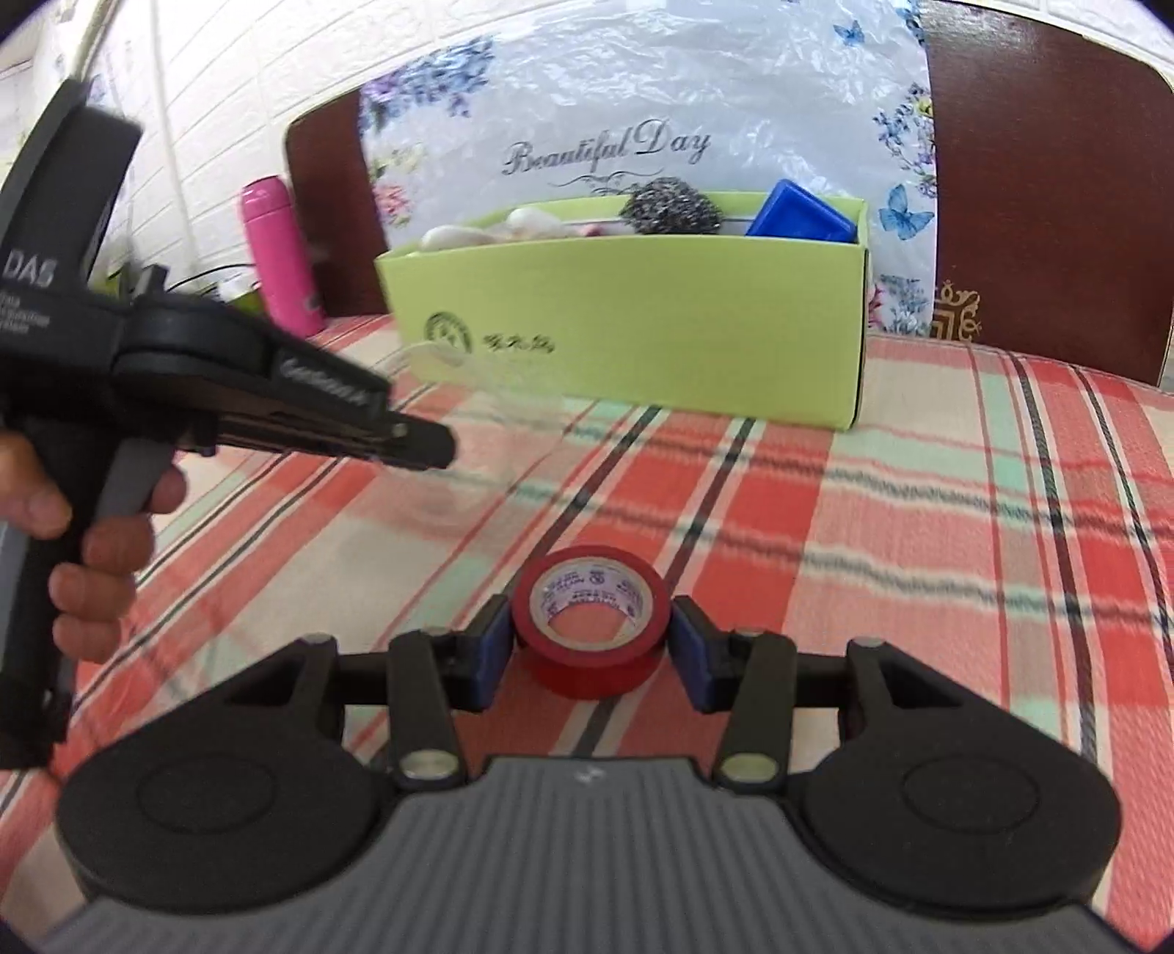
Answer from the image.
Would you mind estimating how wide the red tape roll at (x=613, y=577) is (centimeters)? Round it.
Just about 3 cm.

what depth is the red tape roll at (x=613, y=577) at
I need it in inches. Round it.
It's 5 in away.

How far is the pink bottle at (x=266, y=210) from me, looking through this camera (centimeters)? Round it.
46 cm or so.

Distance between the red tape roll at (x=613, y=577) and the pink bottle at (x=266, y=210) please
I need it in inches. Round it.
About 23 in apart.

